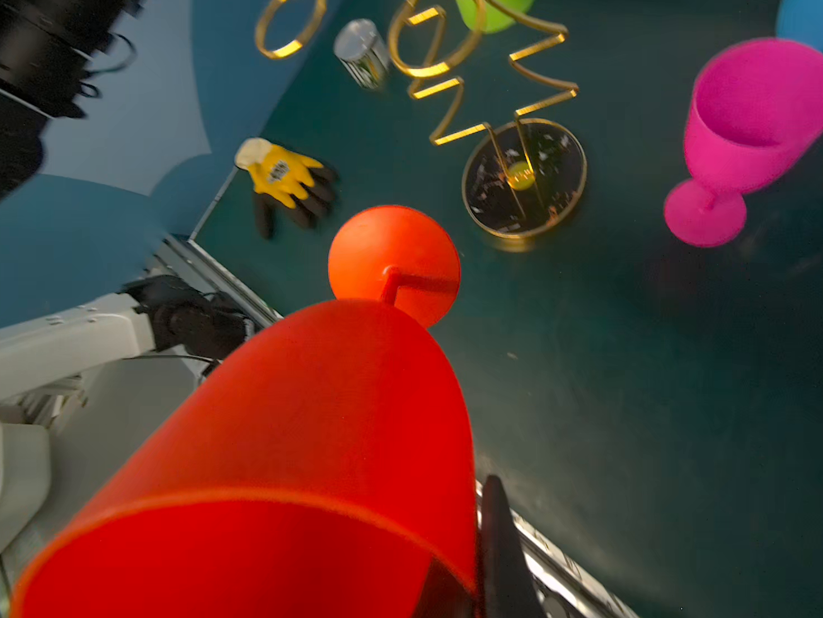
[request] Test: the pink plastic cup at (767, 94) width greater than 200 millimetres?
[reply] no
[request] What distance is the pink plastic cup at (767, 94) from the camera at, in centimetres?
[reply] About 28.6 centimetres.
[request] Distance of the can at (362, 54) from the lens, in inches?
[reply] Close to 23.0 inches.
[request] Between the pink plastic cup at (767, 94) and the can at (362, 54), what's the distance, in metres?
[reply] It's about 0.530 metres.
